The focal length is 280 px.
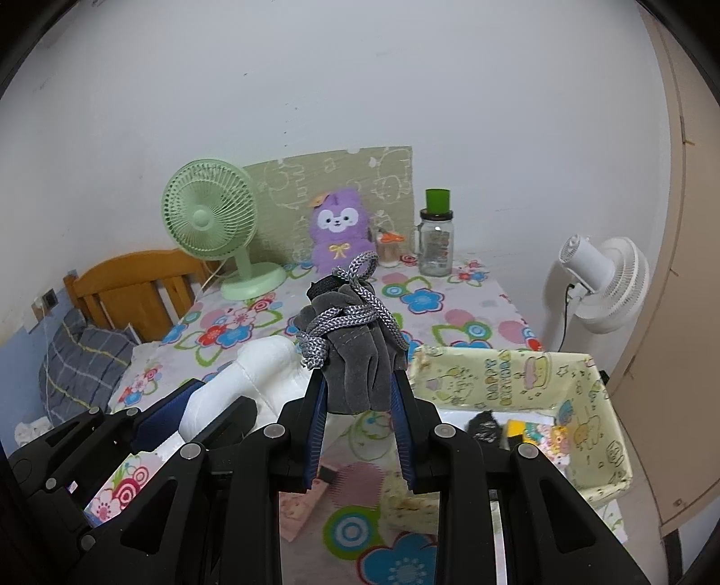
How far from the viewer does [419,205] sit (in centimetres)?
65.6

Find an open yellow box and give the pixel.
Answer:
(599, 423)

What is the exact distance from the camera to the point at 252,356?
13.6 cm

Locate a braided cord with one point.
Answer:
[356,315]

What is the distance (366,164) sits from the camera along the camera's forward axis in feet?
1.991

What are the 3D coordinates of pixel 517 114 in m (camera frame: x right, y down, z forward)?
(0.409, -0.498, 0.490)

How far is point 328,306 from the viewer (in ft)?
0.366

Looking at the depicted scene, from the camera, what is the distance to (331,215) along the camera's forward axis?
1.971 feet

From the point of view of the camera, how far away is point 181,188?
41.9cm

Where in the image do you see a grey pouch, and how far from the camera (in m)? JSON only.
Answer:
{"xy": [360, 360], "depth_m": 0.107}

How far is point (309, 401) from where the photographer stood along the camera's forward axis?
95 mm

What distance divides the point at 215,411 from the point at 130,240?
3.193 feet

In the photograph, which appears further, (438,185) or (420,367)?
(438,185)

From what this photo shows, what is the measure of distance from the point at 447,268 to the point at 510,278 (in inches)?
12.04

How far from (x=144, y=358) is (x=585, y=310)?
1.231 m

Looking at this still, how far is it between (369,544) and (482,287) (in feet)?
1.667

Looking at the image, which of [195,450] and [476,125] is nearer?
[195,450]

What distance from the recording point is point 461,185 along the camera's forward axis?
61.8 cm

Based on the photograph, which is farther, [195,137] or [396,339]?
[195,137]

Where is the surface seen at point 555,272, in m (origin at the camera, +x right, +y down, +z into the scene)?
(0.631, -0.115, 0.718)
